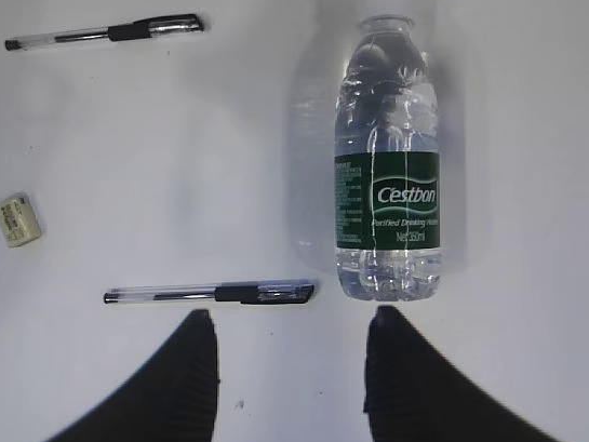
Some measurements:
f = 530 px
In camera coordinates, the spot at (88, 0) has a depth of 38cm.
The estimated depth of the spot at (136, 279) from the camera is 38cm.
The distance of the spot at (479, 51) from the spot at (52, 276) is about 33cm.
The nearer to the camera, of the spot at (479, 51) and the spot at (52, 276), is the spot at (479, 51).
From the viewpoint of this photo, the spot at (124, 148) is 38cm away.
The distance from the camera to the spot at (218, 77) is 36cm.
